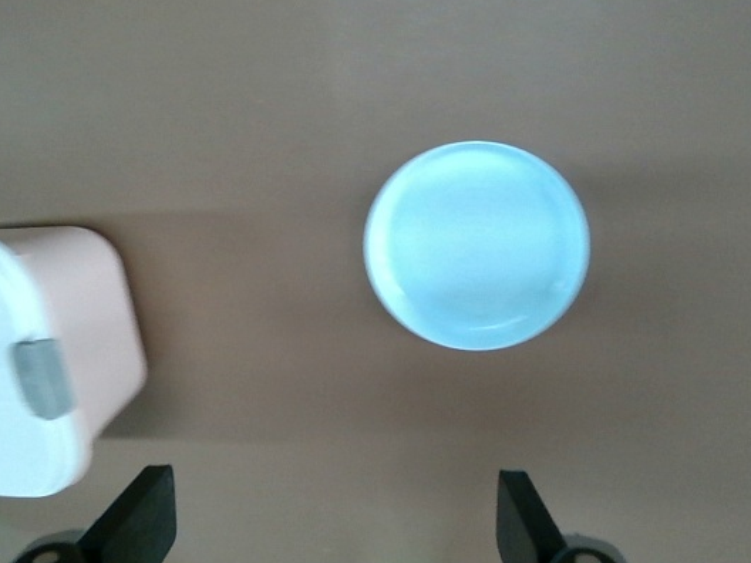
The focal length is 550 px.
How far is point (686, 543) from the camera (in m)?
0.54
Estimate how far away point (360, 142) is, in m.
0.47
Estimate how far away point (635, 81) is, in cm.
41.8
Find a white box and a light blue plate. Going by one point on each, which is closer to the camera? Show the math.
White box: pixel (30, 351), depth ≈ 41.8 cm
Light blue plate: pixel (477, 231), depth ≈ 47.4 cm
Comparison: 41.8 < 47.4
Closer: white box
